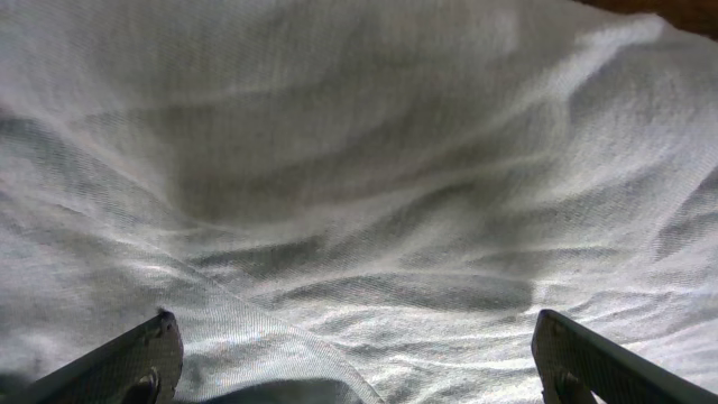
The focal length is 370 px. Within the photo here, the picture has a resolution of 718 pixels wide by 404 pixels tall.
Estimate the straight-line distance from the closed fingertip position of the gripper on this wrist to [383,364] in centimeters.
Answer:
1.8

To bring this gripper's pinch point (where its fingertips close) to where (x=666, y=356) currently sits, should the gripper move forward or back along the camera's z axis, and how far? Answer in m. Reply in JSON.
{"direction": "forward", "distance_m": 0.021}

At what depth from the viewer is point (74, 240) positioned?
8.1 cm

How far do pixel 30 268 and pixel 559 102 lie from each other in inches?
4.58

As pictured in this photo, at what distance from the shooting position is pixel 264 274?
0.281 feet

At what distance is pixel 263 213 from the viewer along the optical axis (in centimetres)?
7.5

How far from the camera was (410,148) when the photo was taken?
6.5 cm

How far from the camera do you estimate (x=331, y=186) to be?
7.1 centimetres

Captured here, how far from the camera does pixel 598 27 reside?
0.061 meters

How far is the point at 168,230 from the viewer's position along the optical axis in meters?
0.080

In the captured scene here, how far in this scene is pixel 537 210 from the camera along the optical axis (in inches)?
2.83

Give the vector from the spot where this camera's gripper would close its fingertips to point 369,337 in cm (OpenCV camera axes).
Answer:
(0.4, 0.3, 0.3)

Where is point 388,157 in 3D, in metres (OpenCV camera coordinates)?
(0.005, -0.008, 0.066)

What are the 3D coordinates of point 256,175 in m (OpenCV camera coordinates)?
(-0.020, -0.005, 0.070)

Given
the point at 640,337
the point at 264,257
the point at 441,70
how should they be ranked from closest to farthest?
1. the point at 441,70
2. the point at 264,257
3. the point at 640,337

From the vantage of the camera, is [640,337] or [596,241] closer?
[596,241]

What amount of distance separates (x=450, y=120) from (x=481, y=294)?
0.048 m

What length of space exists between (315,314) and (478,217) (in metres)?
0.048

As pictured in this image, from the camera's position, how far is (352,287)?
0.088 metres

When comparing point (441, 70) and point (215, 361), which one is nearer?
point (441, 70)

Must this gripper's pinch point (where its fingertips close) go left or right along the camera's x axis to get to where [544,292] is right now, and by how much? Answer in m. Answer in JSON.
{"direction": "right", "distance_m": 0.048}

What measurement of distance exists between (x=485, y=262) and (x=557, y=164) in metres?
0.027

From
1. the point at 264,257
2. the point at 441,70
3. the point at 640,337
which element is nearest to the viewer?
the point at 441,70

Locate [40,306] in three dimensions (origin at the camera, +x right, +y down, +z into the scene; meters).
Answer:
(-0.078, 0.025, 0.088)

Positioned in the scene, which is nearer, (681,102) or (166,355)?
(681,102)

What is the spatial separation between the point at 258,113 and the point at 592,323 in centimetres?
10.4

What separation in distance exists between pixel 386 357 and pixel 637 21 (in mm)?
96
